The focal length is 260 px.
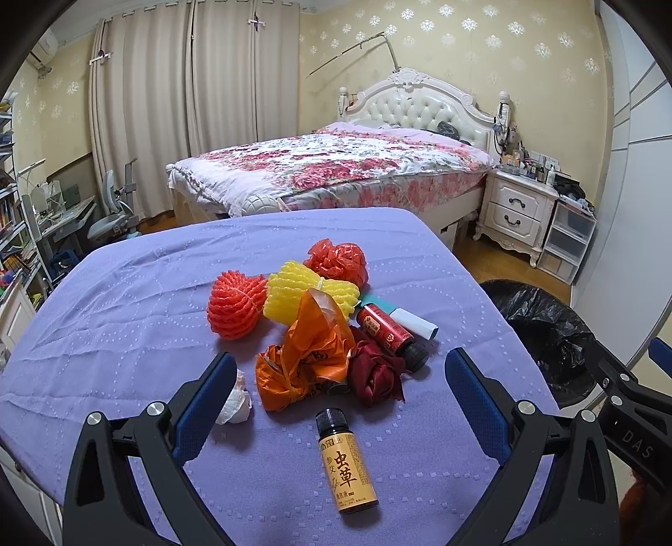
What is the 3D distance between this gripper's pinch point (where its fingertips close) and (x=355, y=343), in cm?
5.3

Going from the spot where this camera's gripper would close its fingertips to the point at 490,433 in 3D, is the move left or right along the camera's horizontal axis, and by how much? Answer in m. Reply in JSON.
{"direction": "right", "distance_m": 0.051}

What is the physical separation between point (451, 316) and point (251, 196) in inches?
19.31

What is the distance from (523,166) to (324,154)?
1.513m

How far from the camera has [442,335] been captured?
0.732ft

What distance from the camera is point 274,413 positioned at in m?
0.167

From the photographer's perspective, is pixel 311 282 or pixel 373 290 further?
pixel 373 290

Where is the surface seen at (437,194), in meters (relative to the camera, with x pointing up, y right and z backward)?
(0.419, 0.466, -1.112)

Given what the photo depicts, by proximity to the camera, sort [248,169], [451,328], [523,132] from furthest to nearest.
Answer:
[523,132]
[248,169]
[451,328]

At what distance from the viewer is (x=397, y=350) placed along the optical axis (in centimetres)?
19.6

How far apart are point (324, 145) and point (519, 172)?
4.552 ft

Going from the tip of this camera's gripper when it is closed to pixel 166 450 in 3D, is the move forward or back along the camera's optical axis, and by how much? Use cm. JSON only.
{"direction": "back", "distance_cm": 8.5}

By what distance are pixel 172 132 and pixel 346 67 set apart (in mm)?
2062

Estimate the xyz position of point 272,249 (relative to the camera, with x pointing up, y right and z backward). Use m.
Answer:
(0.047, -0.096, -0.358)

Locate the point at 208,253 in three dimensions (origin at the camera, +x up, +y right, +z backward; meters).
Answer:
(0.044, -0.199, -0.355)

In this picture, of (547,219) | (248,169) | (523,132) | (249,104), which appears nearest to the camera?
(248,169)

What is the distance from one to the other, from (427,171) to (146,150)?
2.588 metres

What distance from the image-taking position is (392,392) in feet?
0.581

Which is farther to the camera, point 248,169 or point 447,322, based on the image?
point 248,169

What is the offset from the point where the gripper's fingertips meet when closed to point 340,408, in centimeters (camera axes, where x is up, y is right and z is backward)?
(-5.7, 0.1, -4.1)

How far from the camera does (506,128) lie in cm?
141.1

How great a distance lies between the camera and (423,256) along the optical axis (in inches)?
13.16

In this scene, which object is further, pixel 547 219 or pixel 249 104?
pixel 249 104

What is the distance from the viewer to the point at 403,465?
0.437ft

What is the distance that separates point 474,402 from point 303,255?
0.292m

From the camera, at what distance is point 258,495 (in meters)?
0.115

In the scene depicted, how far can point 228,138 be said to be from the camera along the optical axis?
2.352 metres
